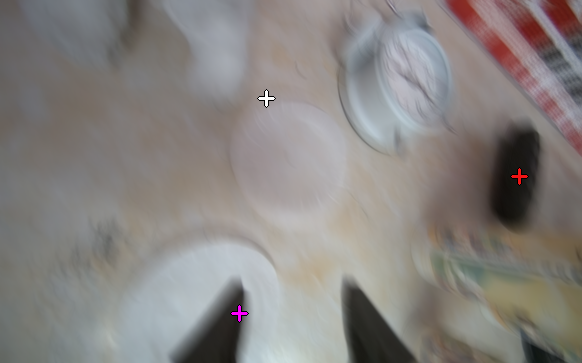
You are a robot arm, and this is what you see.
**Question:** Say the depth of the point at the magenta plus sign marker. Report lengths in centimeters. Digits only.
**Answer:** 8.4

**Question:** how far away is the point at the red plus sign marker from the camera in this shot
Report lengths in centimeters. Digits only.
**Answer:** 29.7

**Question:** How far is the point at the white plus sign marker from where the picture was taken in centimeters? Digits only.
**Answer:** 20.0

